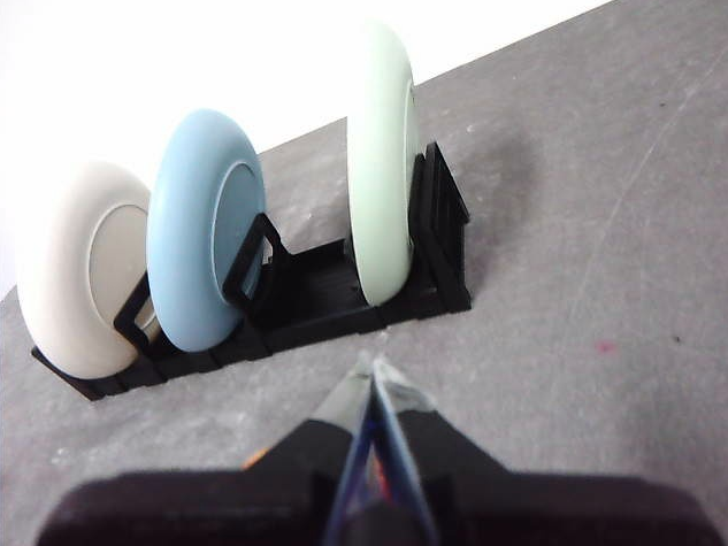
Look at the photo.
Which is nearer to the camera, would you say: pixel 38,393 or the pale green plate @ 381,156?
The pale green plate @ 381,156

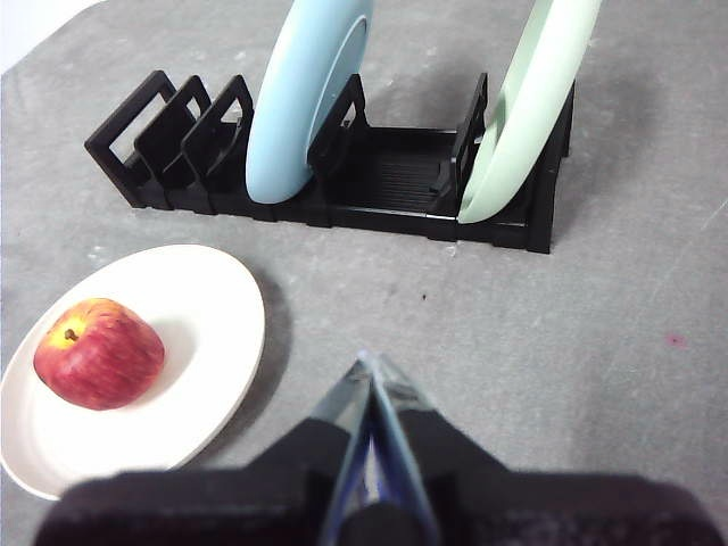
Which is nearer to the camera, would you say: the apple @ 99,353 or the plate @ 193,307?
The apple

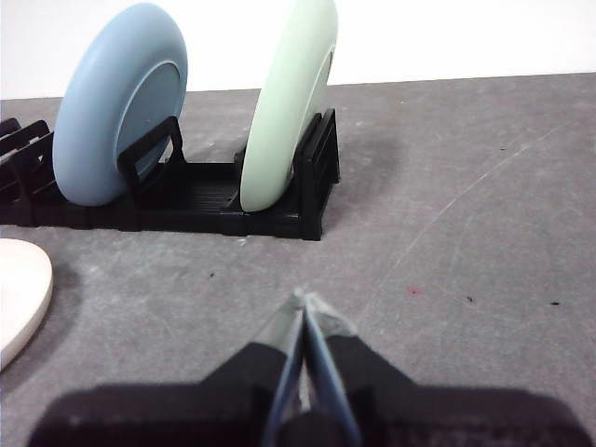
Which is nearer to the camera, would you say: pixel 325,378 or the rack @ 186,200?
Pixel 325,378

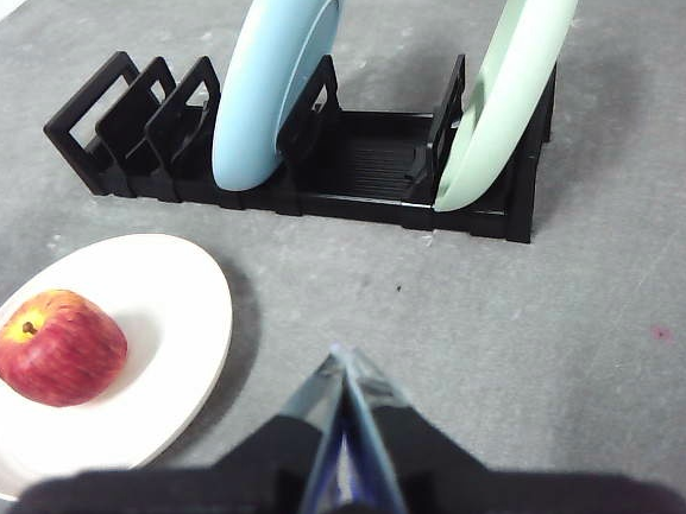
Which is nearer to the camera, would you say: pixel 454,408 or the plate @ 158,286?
Pixel 454,408

